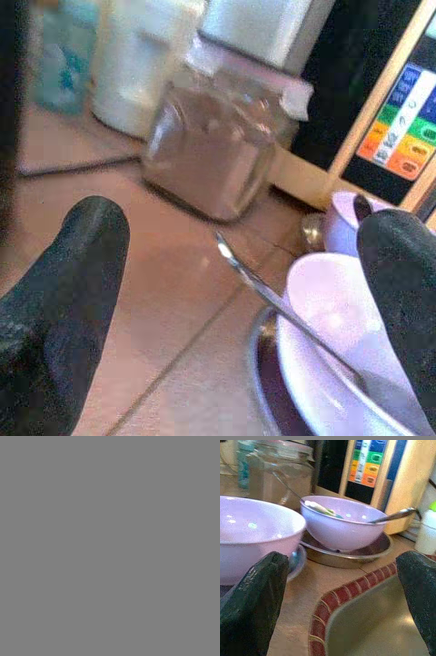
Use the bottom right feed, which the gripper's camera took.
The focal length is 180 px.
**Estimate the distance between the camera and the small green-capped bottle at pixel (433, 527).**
~32.5 centimeters.

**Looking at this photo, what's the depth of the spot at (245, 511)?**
~22.4 centimeters.

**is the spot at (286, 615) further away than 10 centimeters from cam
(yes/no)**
Yes.

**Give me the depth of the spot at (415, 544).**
~36.9 centimeters.

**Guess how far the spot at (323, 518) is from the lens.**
~23.8 centimeters.

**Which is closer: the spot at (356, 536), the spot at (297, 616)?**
The spot at (297, 616).

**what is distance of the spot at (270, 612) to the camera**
~7.2 centimeters.

